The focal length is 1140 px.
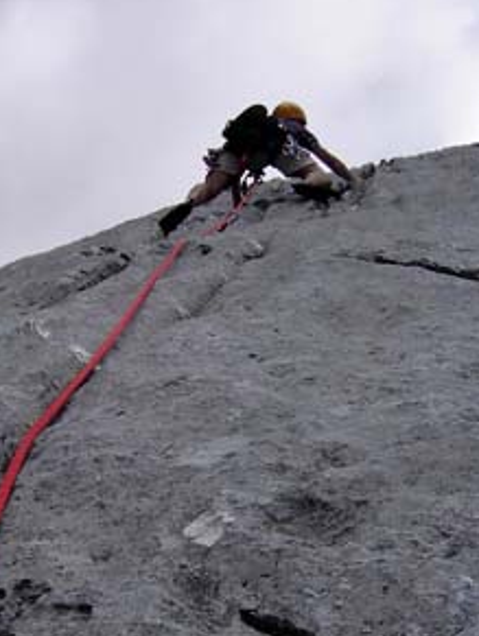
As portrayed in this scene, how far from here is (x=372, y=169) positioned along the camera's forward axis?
370 inches

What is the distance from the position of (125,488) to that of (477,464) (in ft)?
4.12

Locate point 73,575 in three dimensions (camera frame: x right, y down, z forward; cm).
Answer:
(-54, 84, 367)

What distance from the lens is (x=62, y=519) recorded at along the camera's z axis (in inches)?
157

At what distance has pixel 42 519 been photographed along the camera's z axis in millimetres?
4020

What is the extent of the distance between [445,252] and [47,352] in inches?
97.9

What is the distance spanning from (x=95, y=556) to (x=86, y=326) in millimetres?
2314

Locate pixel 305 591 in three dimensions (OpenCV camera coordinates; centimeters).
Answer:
(20, 84, 347)

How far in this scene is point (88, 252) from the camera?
8.73m

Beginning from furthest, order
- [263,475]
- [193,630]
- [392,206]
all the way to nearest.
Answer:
[392,206]
[263,475]
[193,630]

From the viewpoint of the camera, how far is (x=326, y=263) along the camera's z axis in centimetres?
651

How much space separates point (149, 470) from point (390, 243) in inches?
122

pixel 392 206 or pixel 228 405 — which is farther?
pixel 392 206

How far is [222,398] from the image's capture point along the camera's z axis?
4705 millimetres

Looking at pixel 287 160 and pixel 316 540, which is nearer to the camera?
pixel 316 540

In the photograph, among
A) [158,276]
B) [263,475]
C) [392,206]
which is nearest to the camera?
[263,475]

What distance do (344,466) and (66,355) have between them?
1891 mm

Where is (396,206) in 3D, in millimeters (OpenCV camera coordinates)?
(1076, -760, 7851)

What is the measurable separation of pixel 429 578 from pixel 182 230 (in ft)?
20.2

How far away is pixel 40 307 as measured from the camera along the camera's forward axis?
7.56 m

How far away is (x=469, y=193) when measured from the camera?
26.1 feet

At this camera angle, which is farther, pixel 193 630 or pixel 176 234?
pixel 176 234

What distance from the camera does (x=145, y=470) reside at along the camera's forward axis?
4201mm
